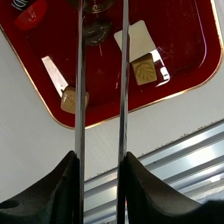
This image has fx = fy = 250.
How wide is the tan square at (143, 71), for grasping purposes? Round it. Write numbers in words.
Two centimetres
